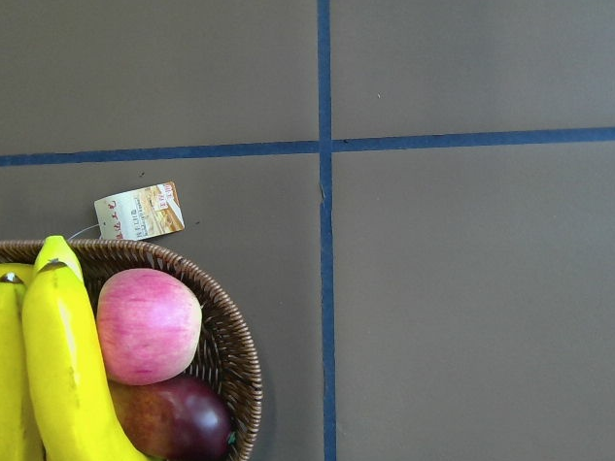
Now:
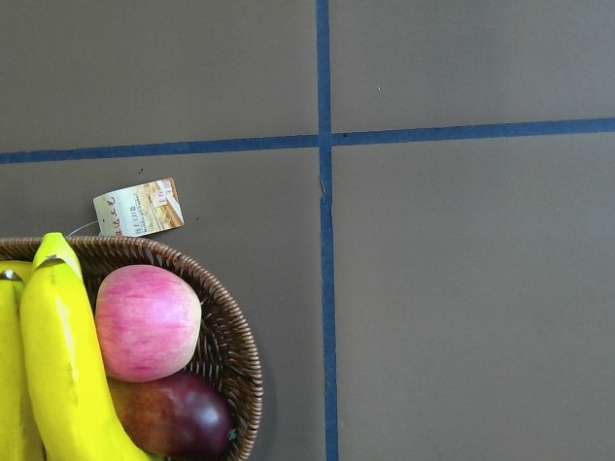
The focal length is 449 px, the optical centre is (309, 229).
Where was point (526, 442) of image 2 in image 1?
[522, 446]
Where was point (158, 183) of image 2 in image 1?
[159, 187]
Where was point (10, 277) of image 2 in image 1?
[11, 279]
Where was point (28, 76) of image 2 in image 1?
[30, 79]
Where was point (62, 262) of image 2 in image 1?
[64, 265]
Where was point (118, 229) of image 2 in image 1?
[118, 232]
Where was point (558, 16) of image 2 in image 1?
[555, 27]
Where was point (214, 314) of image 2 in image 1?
[214, 318]
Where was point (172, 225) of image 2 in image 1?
[173, 229]
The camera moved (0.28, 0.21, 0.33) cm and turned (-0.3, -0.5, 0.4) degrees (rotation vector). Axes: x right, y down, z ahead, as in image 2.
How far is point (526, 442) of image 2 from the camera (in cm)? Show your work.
Match in image 1: (522, 446)
Lens distortion: small
Without the rotation = (522, 446) rotated by (0.3, 0.5, -0.4) degrees = (528, 443)
Parallax in x = 528 - 526 = 2 px, too small to triangulate
Estimated depth ≈ 34.6 cm
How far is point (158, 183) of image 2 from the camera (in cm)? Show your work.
Match in image 1: (159, 187)
Lens distortion: small
Without the rotation = (159, 187) rotated by (0.3, 0.5, -0.4) degrees = (163, 186)
Parallax in x = 163 - 158 = 5 px, too small to triangulate
Estimated depth ≈ 37.8 cm
